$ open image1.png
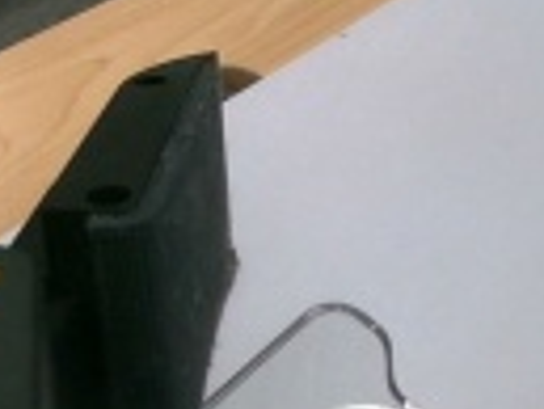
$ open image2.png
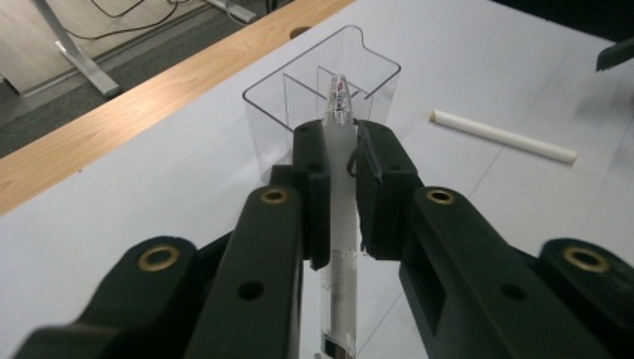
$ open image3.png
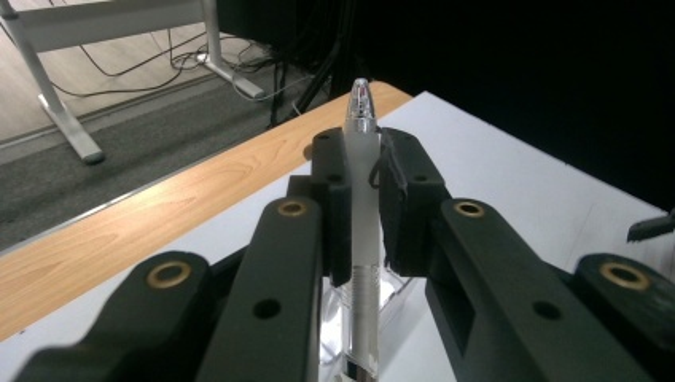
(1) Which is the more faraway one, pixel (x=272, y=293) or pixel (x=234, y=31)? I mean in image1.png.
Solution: pixel (x=234, y=31)
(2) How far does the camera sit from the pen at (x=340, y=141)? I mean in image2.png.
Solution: 9.9 cm
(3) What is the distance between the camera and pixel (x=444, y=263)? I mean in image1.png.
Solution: 30.8 cm
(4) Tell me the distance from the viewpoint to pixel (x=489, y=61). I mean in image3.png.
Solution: 114.2 cm
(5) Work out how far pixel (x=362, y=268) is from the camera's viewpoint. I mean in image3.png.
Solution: 10.1 cm
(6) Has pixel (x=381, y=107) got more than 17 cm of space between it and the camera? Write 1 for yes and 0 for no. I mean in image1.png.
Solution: 1
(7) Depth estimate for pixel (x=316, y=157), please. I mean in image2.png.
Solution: 8.9 cm
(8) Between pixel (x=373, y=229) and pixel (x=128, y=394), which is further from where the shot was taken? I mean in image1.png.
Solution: pixel (x=373, y=229)
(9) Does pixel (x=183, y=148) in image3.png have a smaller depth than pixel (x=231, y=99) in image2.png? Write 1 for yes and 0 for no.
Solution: 0
